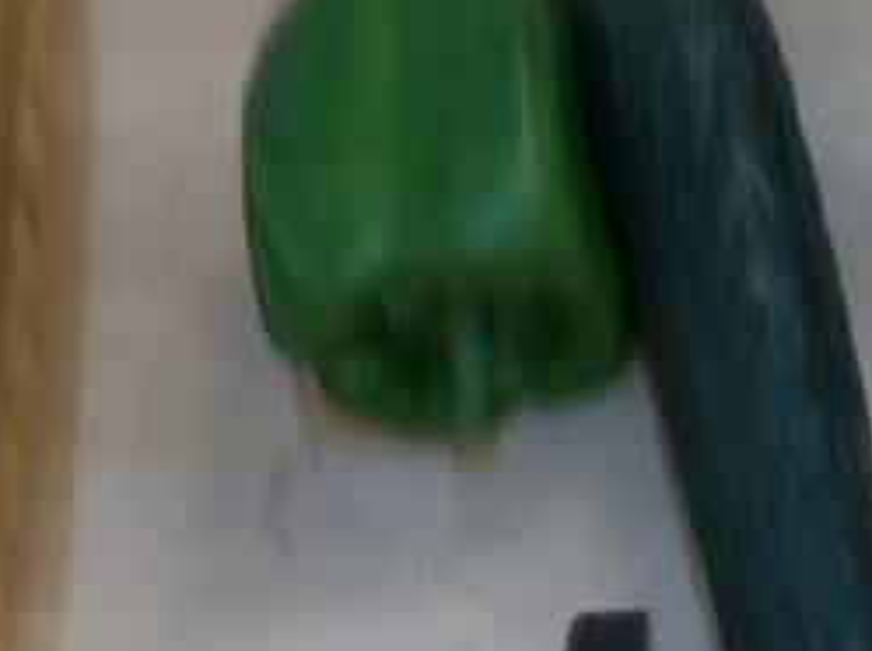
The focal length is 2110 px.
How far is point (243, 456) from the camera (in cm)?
43.3
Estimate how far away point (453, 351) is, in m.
0.394
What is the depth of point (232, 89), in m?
0.465
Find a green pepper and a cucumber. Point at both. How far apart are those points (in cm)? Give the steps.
Green pepper: at (432, 260), depth ≈ 37.1 cm
Cucumber: at (684, 75), depth ≈ 39.5 cm
Gap in the image plane ≈ 5.6 cm
Depth gap = 39.5 - 37.1 = 2.4 cm
Distance = sqrt(gap in the image plane^2 + depth gap^2) = sqrt(5.6^2 + 2.4^2) = 6.1 cm
